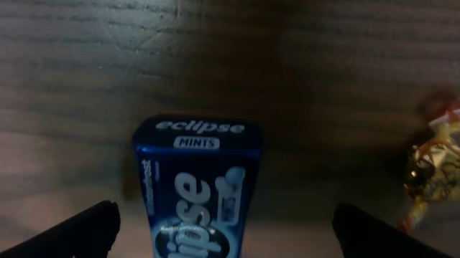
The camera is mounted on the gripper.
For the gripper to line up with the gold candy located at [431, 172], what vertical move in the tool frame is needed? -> 24mm up
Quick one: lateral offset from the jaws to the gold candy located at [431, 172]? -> 69mm right
